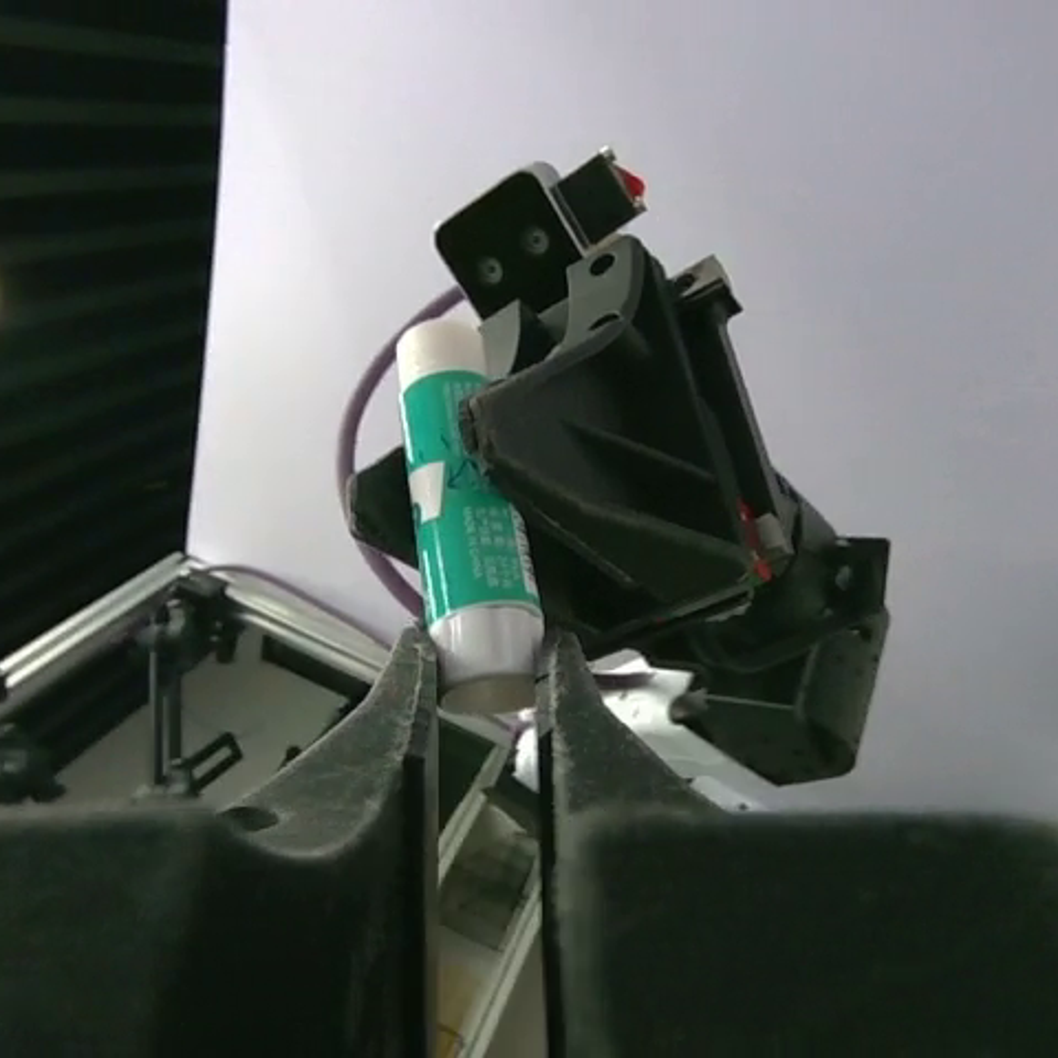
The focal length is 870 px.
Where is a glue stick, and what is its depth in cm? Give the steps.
Pixel: (472, 545)
Edges: (415, 526), (513, 508)
Apparent span = √((513 − 415)² + (526 − 508)²) = 100 px
Real span ≈ 1.7 cm
Depth = focal length × real span ÷ apparent span = 870 × 1.7 ÷ 100 = 14.8 cm
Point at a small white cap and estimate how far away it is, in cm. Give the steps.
Pixel: (433, 347)
Edges: (396, 358), (481, 342)
Apparent span = √((481 − 396)² + (358 − 342)²) = 86 px
Real span ≈ 1.8 cm
Depth = focal length × real span ÷ apparent span = 870 × 1.8 ÷ 86 = 18.2 cm
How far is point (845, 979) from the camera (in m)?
0.03
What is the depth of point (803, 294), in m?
0.65
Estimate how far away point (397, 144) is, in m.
0.70
